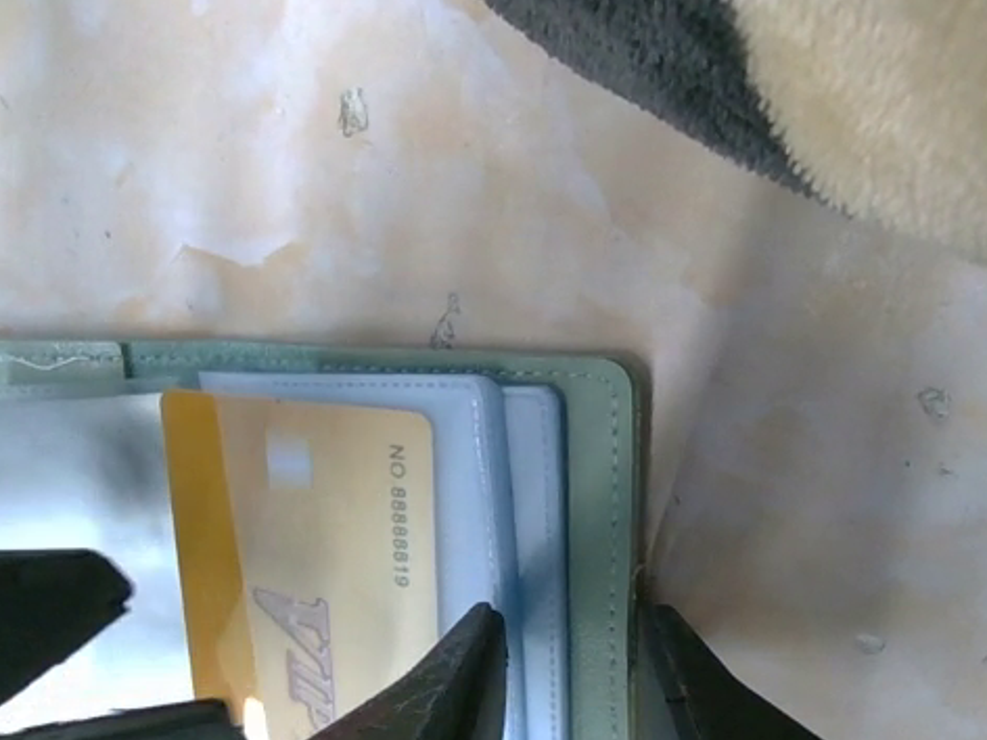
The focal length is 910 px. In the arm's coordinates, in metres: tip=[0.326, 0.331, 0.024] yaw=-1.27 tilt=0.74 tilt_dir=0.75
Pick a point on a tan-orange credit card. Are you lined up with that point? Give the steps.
Tan-orange credit card: at (300, 477)
Where the gripper would land if it went straight down: (582, 612)
Gap right in the picture ≈ -0.050 m
Gap up in the picture ≈ 0.020 m
Picture right, in the arm's axes = (cos(yaw), sin(yaw)) = (cos(-1.27), sin(-1.27)) = (0.296, -0.955)
Picture up, in the arm's axes = (-sin(yaw), cos(yaw)) = (0.955, 0.296)
Move = gap right * picture right + gap up * picture up = -0.050 * (0.296, -0.955) + 0.020 * (0.955, 0.296) = (0.004, 0.054) m
Goal = tip + move = (0.326, 0.331) + (0.004, 0.054) = (0.330, 0.385) m
Length of the move = sqrt(0.004^2 + 0.054^2) = 0.054 m
Lined up (within 0.02 m)? 0.054 >= 0.02, so no
